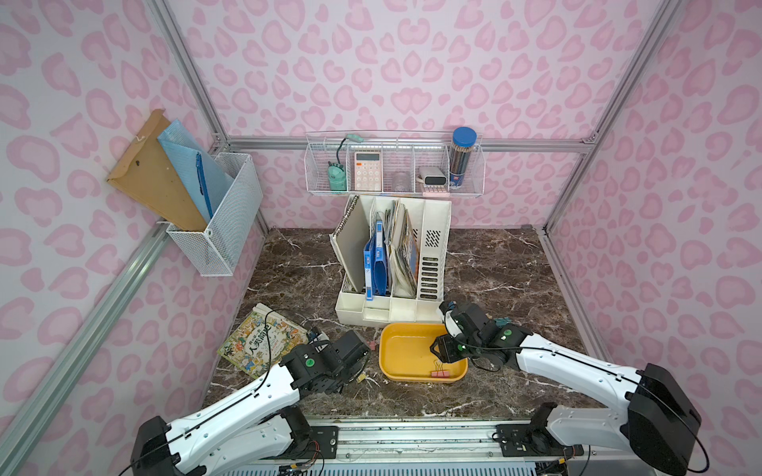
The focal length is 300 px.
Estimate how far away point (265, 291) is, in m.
1.048
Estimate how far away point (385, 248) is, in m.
0.859
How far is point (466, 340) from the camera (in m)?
0.701
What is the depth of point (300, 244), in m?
1.184
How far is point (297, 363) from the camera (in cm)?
52.9
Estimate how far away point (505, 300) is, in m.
1.011
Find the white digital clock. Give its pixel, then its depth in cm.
(431, 177), 90.1 cm
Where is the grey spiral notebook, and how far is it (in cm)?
(349, 236), 83.1 cm
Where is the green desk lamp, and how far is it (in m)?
(337, 175), 0.924 m
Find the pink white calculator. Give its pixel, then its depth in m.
(367, 170), 0.968 m
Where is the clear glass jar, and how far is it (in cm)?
(401, 181), 97.2 cm
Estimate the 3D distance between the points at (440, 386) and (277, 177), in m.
0.895
